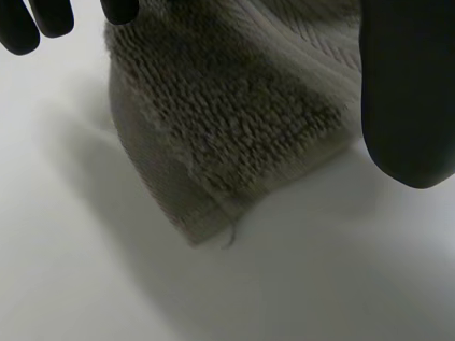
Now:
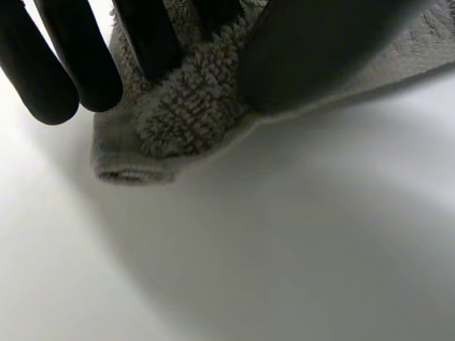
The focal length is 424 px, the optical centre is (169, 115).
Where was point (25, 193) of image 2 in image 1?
[33, 171]
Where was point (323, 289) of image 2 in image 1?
[258, 241]
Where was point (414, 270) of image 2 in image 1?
[326, 227]
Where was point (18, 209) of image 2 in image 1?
[27, 183]
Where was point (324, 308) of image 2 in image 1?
[257, 254]
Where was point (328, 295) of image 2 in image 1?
[261, 245]
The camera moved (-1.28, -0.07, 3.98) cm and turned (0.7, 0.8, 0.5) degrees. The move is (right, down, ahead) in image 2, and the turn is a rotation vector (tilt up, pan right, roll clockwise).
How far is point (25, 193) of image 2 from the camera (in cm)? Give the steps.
In image 1: (33, 171)
Lens distortion: small
Without the rotation = (33, 171) rotated by (-0.7, -0.8, -0.5) degrees = (27, 178)
Parallax in y = 178 - 193 = -15 px
Pixels from centre = 178 - 115 = 63 px
Depth = (focal length · move down - pixels from centre · move ahead) / parallax = (424 · (-0.07) - 63 · 3.98) / (-15) = (-29.68 - 250.74) / (-15) = -280.42 / (-15) = 18.7 cm
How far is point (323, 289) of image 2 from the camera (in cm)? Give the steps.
In image 1: (258, 241)
Lens distortion: small
Without the rotation = (258, 241) rotated by (-0.7, -0.8, -0.5) degrees = (253, 246)
Parallax in x = 253 - 323 = -70 px
Pixels from centre = 253 - 169 = 84 px
Depth = (focal length · move right - pixels from centre · move ahead) / parallax = (424 · (-1.28) - 84 · 3.98) / (-70) = (-542.72 - 334.32) / (-70) = -877.04 / (-70) = 12.5 cm
